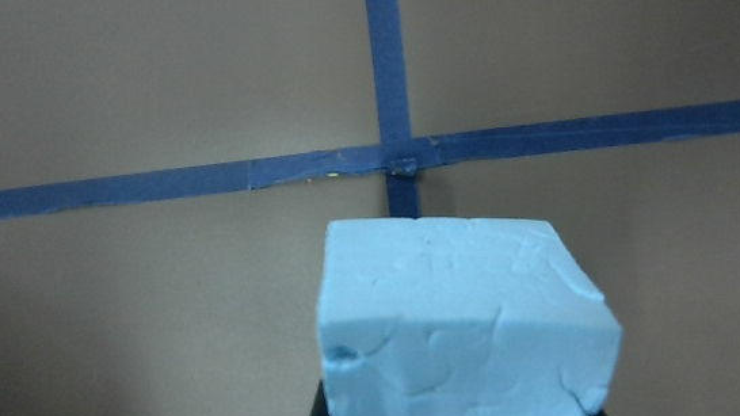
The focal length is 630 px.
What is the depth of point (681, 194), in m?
0.197
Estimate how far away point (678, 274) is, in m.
0.201
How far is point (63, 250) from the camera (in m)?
0.217
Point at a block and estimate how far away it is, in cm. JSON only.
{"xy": [469, 339], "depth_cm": 12.0}
